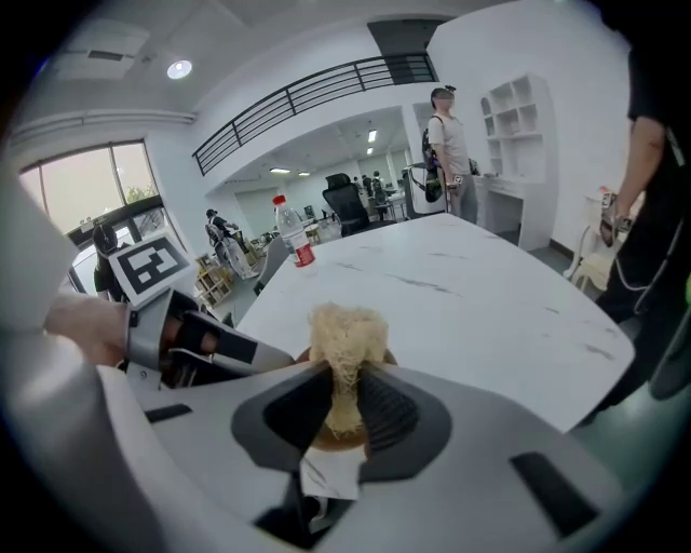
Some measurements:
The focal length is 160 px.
What is the direct line distance between point (261, 326) and the clamped fibres located at (346, 336)?
=> Around 0.29 metres
does the camera sit more than 0.04 metres from the clamped fibres located at (346, 336)
Write 1 for yes and 0 for no.
=> 1
Need depth of point (298, 323) from the camera.
=> Around 0.30 metres
